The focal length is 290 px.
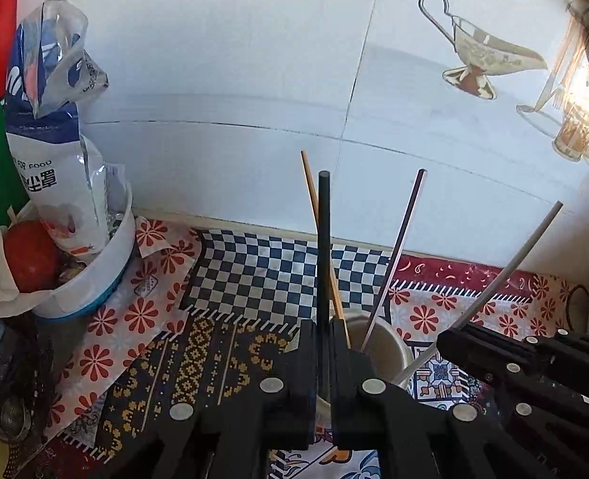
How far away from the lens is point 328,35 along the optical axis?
193 millimetres

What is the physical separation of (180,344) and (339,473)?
21.0cm

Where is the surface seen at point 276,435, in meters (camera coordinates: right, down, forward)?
(-0.006, 0.051, 0.064)

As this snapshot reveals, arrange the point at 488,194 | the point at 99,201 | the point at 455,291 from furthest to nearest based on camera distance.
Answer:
1. the point at 455,291
2. the point at 488,194
3. the point at 99,201

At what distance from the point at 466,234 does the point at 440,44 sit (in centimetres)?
22.8

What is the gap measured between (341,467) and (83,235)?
31.9 centimetres

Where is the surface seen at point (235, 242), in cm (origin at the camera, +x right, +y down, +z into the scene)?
(-7.3, 0.3, 36.1)

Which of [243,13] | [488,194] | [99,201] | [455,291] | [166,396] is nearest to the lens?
[243,13]

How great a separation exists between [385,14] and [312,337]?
232 mm

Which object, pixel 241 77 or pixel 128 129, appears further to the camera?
pixel 128 129

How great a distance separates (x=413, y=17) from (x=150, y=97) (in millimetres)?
251

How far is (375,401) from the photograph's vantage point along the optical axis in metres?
0.068

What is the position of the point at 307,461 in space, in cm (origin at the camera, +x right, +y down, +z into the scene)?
(0.6, 20.5, 21.4)

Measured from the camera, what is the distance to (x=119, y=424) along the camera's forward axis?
8.39 inches

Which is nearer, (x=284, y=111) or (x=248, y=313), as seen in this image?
(x=284, y=111)

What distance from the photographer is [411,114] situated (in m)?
0.230

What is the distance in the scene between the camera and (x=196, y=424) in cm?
6.2

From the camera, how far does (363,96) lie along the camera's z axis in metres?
0.227

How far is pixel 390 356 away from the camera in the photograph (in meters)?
0.211

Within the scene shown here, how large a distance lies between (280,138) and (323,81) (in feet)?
0.230

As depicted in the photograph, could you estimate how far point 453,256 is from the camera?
0.346 meters

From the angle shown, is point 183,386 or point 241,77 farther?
point 183,386

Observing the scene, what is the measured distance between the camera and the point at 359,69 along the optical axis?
21.0 cm
